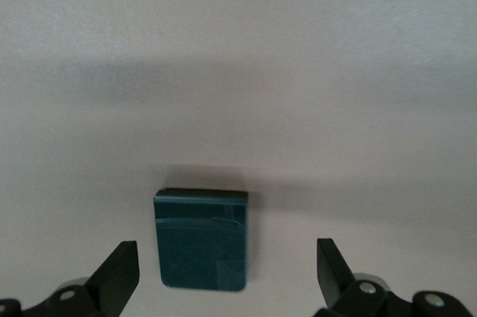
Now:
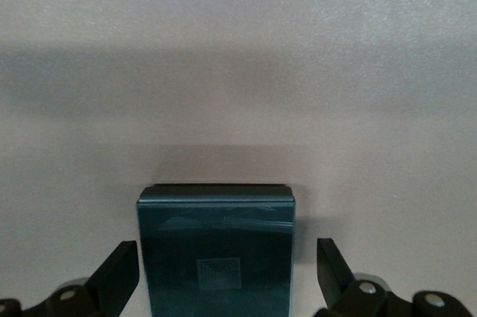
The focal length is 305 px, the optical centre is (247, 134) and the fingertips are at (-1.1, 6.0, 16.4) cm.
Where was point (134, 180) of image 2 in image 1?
[151, 183]
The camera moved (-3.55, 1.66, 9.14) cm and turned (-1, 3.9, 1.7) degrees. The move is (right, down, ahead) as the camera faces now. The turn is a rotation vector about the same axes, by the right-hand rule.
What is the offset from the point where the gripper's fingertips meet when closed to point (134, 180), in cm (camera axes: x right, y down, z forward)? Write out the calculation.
Match in image 1: (151, 183)
Lens distortion: small
Corrected for the turn = (151, 183) rotated by (1, -3.9, -1.7) degrees = (129, 182)
Disparity in x = 129 - 134 = -5 px, too small to triangulate
Depth by eye: about 14.8 cm
Right of the camera = (x - centre x) * depth / focal length = (134 - 247) * 14.8 / 305 = -5.5 cm
Down from the camera = (y - centre y) * depth / focal length = (180 - 134) * 14.8 / 305 = 2.2 cm
Offset = (right, down, depth) - fingertips = (-5.5, 2.2, 14.8) - (-1.1, 6.0, 16.4) = (-4.4, -3.8, -1.6) cm
Is that point where the fingertips would close? no
